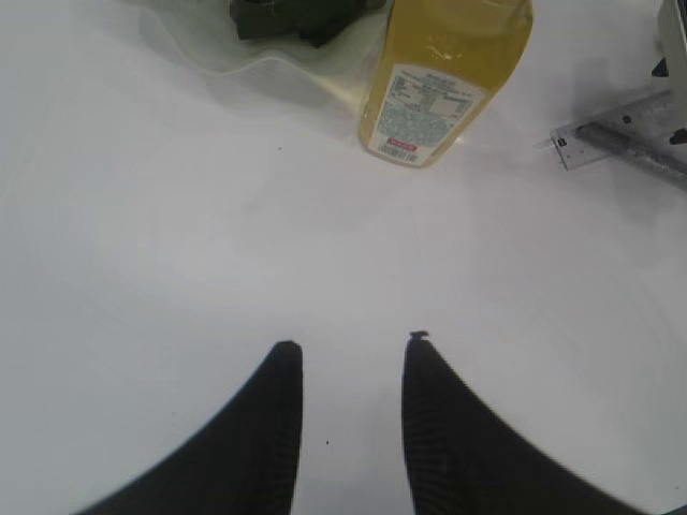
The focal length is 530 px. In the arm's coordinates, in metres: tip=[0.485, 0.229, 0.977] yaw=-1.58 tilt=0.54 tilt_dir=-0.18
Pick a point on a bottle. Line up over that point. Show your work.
Bottle: at (452, 53)
Spot straight below the gripper: (315, 345)
Gap right in the image: about 0.049 m
Gap up in the image: about 0.123 m
Image right, in the arm's axes = (cos(yaw), sin(yaw)) = (cos(-1.58), sin(-1.58)) = (-0.009, -1.000)
Image up, in the arm's axes = (-sin(yaw), cos(yaw)) = (1.000, -0.009)
Move = gap right * image right + gap up * image up = 0.049 * (-0.009, -1.000) + 0.123 * (1.000, -0.009) = (0.123, -0.050) m
Target = tip + move = (0.485, 0.229) + (0.123, -0.050) = (0.608, 0.179) m
Length of the move = sqrt(0.123^2 + (-0.050)^2) = 0.133 m
Lined up to begin with (within 0.02 m)? 0.133 >= 0.02, so no
